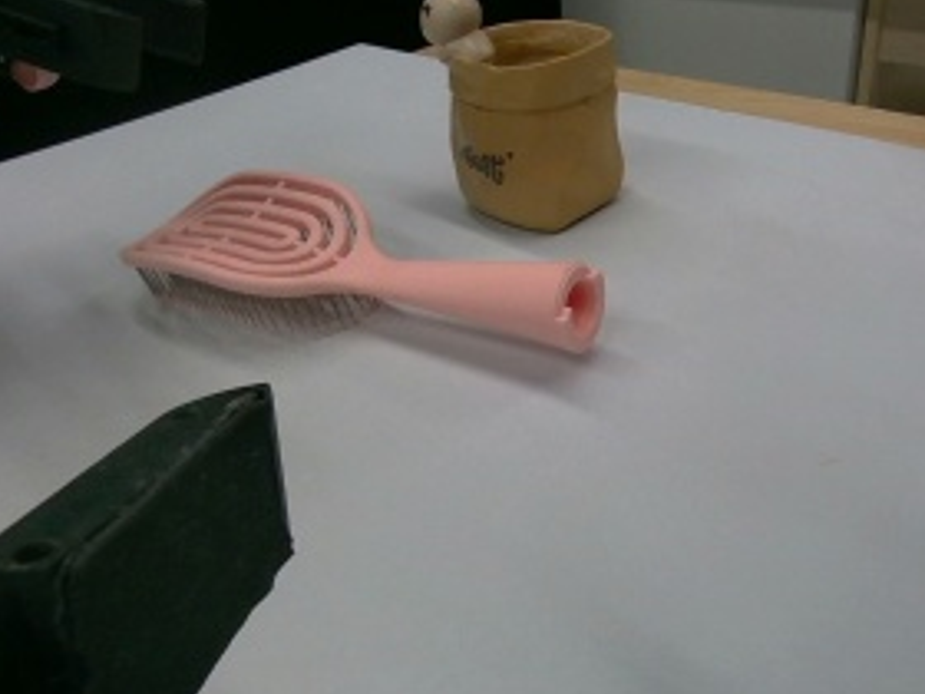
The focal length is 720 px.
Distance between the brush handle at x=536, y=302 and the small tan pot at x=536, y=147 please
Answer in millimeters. Approx. 103 millimeters
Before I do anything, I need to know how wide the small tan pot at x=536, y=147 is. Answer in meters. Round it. Approx. 0.07 meters
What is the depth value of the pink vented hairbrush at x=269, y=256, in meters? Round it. Approx. 0.29 meters
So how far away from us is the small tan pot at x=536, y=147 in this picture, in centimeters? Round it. Approx. 31 centimeters
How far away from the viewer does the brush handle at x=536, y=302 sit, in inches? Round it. Approx. 9 inches
